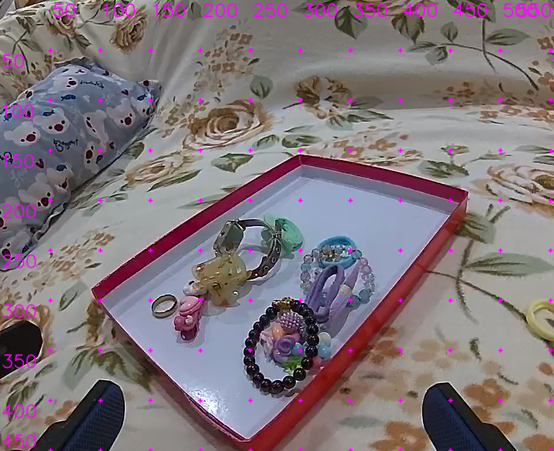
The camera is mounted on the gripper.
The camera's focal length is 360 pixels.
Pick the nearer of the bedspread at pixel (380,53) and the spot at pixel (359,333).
The spot at pixel (359,333)

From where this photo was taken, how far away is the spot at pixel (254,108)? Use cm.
66.7 centimeters

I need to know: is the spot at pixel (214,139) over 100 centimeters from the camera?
Nope

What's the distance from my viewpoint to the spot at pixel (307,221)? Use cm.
36.1 centimeters

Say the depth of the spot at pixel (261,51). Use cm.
63.9 centimeters

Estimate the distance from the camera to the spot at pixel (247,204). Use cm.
39.8 centimeters

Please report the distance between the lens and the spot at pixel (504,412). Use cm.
14.3 centimeters

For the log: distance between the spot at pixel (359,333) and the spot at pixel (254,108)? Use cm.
55.5 centimeters

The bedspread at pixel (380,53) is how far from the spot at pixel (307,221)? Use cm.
38.9 centimeters

